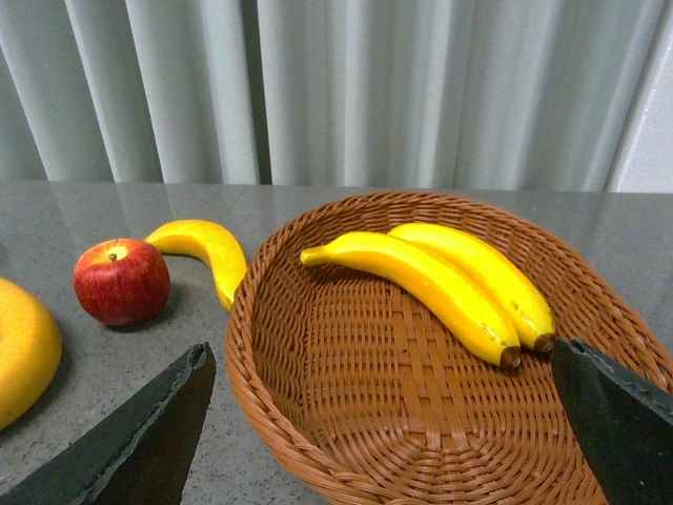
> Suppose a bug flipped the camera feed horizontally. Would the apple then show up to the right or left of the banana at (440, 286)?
Right.
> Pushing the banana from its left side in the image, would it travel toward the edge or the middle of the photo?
The edge.
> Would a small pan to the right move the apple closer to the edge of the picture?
Yes.
